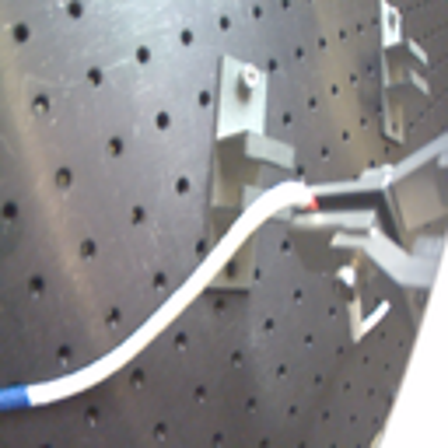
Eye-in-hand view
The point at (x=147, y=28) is zero inches above the work surface.
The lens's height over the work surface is six inches.
